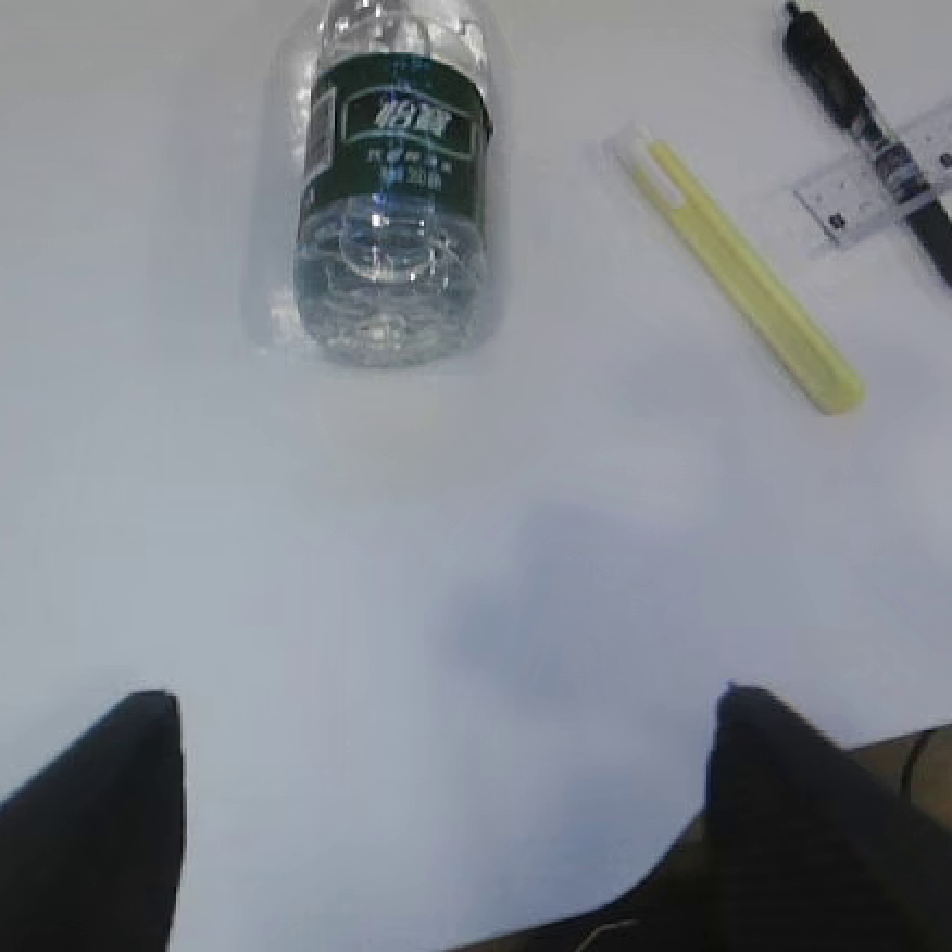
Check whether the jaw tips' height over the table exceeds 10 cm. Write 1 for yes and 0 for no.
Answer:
1
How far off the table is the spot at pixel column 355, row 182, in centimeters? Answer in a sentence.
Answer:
It's 5.7 cm up.
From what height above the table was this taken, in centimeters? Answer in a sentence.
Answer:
It's 32.8 cm up.
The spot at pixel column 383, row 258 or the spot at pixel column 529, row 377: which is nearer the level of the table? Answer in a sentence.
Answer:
The spot at pixel column 529, row 377 is lower.
